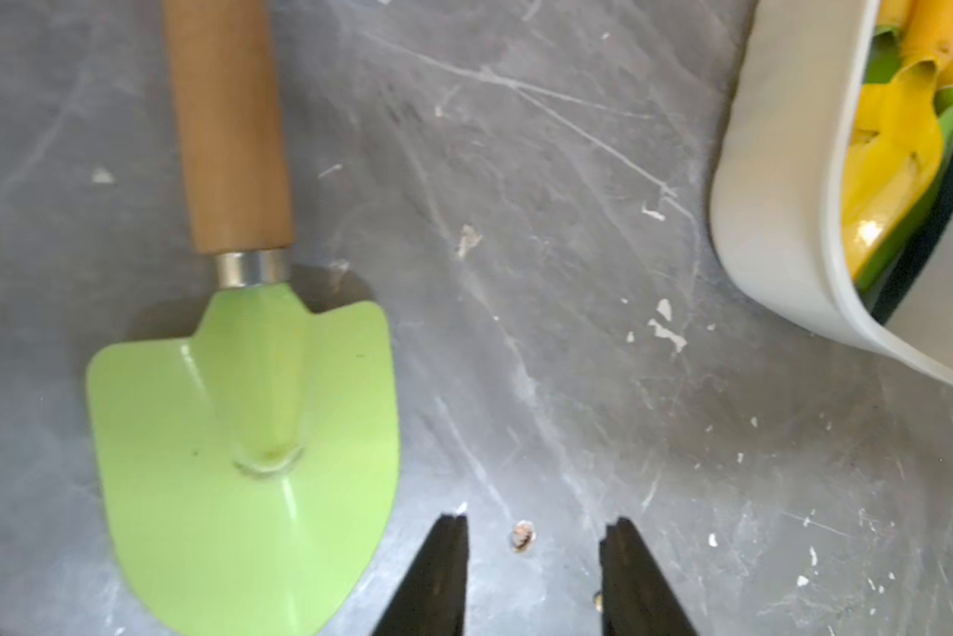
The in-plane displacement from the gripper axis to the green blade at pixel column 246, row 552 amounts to 0.074 m to the left and 0.039 m down.
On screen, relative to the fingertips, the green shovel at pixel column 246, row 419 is higher.
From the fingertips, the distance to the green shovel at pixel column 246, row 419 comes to 0.080 m.
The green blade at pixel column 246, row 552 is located 0.088 m from the end effector's fingertips.
